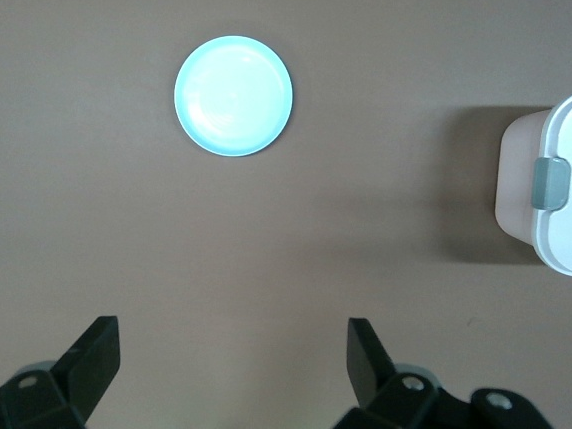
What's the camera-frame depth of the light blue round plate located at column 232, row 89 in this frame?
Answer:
That's 616 millimeters.
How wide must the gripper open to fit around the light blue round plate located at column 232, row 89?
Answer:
Maybe 185 millimeters.
